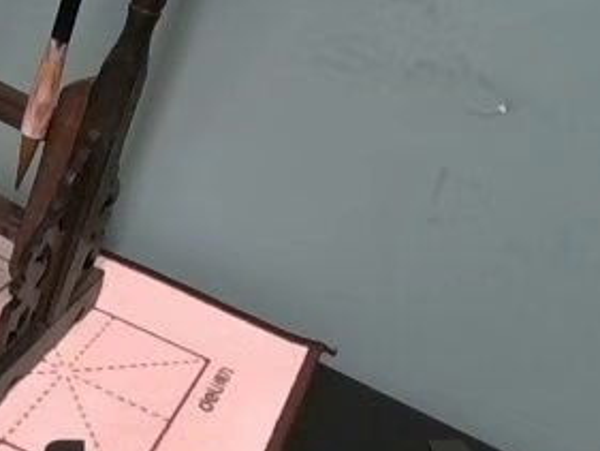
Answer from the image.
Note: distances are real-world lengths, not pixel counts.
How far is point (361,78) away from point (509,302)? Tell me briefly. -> Looks like 12.9 cm.
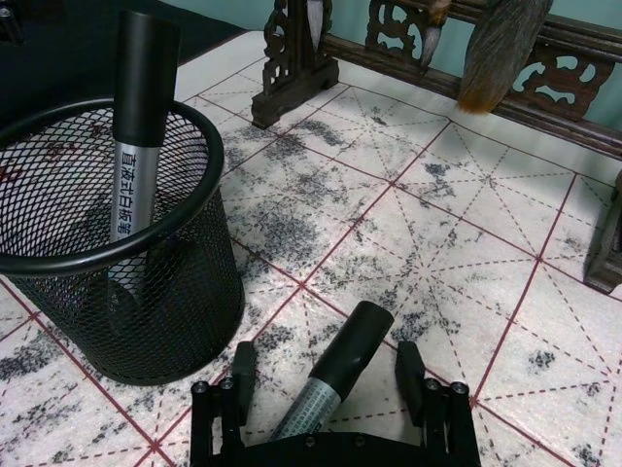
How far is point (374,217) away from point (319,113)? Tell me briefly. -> Looks like 12.3 cm.
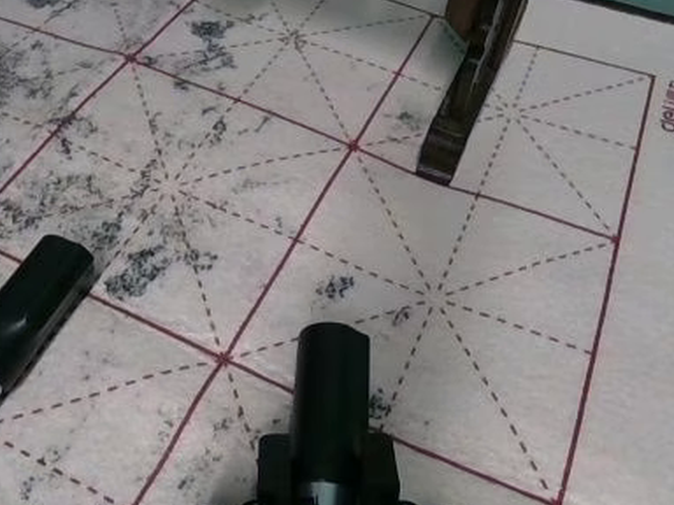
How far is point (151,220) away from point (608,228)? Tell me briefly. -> Looks like 15.8 cm.
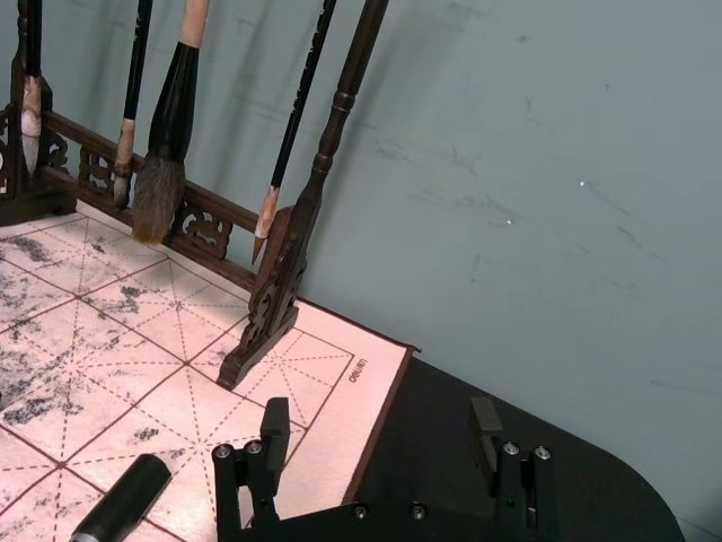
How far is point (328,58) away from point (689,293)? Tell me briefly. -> Looks like 35.1 cm.
